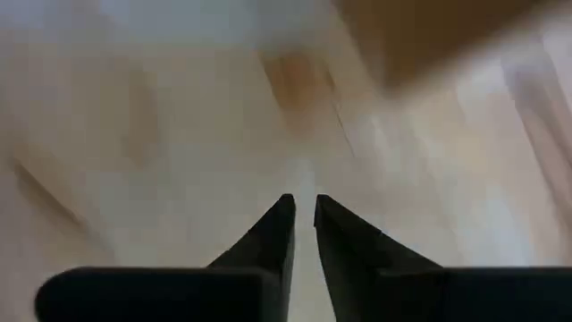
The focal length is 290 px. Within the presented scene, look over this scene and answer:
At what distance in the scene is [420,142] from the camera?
0.206m

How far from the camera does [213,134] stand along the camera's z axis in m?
0.193

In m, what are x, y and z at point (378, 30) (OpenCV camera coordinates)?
(0.067, -0.095, 0.210)

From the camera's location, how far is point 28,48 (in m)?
0.186

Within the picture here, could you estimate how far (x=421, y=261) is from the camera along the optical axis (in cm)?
6.0

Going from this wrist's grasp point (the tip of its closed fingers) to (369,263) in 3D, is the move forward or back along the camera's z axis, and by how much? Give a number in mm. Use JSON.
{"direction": "back", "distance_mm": 49}

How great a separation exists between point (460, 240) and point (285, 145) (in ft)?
0.463

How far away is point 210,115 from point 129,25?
0.269ft

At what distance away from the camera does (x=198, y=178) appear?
0.624 feet

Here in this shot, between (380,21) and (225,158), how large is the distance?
149 mm

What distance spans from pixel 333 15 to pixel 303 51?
3.6 cm

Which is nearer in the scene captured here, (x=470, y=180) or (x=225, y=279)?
(x=225, y=279)

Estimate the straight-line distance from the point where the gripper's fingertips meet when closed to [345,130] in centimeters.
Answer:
10.6

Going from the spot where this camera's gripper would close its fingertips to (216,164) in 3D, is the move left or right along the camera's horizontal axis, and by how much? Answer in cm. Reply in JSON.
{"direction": "left", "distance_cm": 5.7}

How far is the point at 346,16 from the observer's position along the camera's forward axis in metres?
0.208

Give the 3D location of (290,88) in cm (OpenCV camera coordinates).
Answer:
(0.3, -5.1, 20.1)

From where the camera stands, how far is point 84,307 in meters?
0.035

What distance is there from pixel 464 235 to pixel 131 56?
0.261 metres

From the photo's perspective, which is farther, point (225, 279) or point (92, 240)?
point (92, 240)

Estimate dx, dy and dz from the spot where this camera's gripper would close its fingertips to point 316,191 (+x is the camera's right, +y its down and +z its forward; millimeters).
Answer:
(10, 2, 88)

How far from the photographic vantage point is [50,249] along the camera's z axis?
17.8cm

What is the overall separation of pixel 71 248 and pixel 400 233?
0.705 feet

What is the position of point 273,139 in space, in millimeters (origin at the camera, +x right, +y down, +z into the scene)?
(-9, -15, 197)

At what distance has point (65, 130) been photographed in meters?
0.184
